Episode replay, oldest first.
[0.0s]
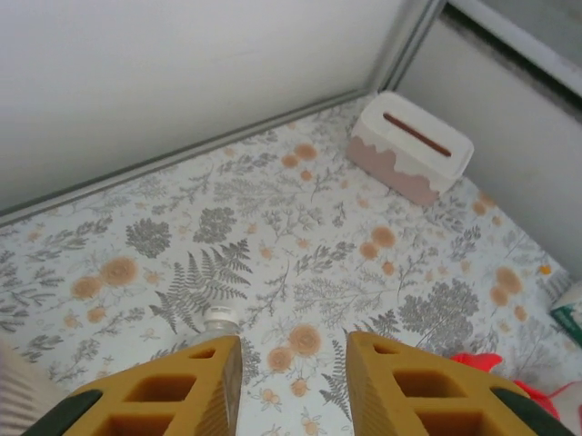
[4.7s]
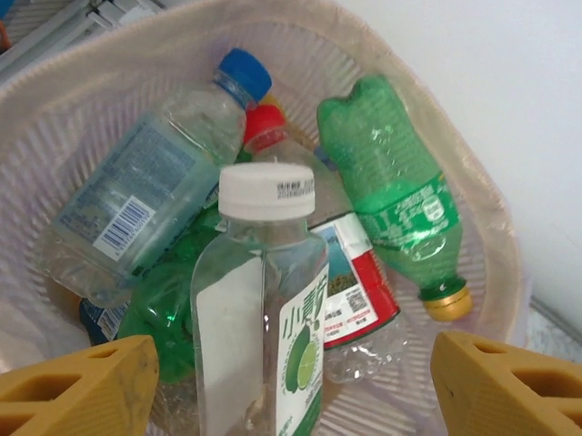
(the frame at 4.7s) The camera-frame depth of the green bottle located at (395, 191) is 8.2 in.
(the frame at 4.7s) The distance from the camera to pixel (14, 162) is 5.7 in.
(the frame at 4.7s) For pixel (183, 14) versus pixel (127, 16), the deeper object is pixel (127, 16).
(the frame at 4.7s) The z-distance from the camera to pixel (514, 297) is 8.4 in.
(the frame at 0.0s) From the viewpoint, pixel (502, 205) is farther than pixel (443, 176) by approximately 9.4 in.
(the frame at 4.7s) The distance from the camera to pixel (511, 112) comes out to 18.0 in.
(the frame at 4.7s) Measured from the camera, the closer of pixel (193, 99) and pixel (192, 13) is pixel (192, 13).
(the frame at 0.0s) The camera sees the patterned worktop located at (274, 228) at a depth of 21.2 in.
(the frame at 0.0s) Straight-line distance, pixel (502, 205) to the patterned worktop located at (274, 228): 22.2 in.
